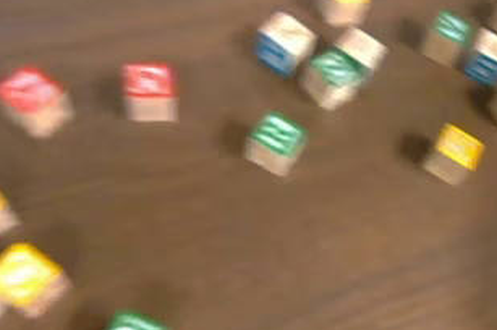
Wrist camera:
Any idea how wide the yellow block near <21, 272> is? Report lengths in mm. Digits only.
34
